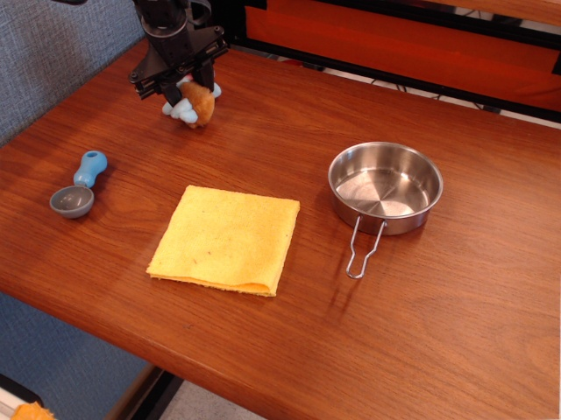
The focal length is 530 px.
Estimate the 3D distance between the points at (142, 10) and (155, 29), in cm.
2.2
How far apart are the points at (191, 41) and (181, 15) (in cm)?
4.6
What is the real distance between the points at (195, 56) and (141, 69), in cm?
5.7
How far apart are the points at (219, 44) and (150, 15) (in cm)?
9.4
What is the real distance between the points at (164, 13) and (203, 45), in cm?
6.9
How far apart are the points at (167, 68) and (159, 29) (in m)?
0.05
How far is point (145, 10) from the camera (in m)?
0.44
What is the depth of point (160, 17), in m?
0.45
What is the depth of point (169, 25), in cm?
45.8
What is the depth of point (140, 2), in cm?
43.6
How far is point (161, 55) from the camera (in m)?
0.50
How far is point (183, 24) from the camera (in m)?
0.46
